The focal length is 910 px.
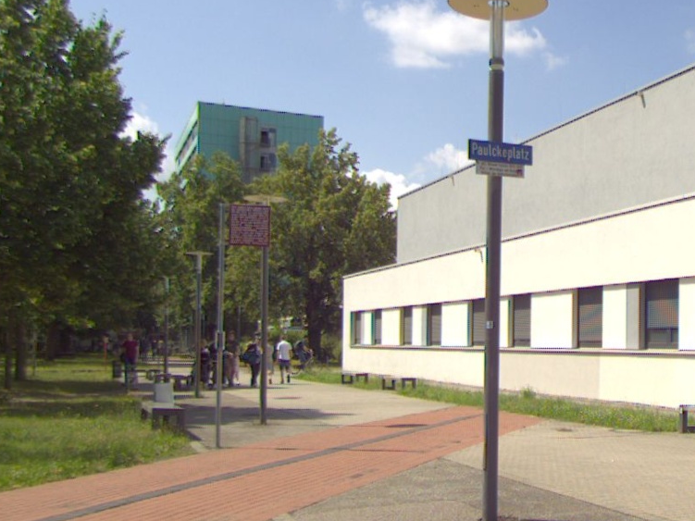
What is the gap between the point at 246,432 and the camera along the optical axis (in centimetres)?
1459

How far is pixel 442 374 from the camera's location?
31.6 meters

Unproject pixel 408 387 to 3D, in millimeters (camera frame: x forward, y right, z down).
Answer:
(27743, 1866, 3679)

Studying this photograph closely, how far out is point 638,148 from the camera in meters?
23.9

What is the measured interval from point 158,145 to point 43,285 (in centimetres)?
453

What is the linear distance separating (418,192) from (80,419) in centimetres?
2648

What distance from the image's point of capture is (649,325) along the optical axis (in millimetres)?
20313

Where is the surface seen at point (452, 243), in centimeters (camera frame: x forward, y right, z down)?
(3704, 426, -67)

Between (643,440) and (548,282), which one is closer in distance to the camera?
(643,440)

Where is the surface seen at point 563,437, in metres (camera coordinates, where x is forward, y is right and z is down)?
(13.40, 3.24, 2.57)

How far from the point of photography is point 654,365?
1907 centimetres

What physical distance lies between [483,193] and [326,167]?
2223 inches

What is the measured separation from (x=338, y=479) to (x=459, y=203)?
27.7 metres

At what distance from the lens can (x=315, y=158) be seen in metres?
64.5

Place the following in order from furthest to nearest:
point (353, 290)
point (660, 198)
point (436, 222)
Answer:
point (353, 290) → point (436, 222) → point (660, 198)

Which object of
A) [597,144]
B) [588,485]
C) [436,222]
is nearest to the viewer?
[588,485]

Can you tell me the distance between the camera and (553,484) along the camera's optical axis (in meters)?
8.64

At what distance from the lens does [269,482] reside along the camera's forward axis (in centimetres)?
932

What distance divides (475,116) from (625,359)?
14.7 m

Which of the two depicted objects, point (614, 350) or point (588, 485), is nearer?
point (588, 485)

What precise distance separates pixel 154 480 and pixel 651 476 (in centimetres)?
507

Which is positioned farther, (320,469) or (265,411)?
(265,411)

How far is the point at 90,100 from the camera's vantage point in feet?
66.3
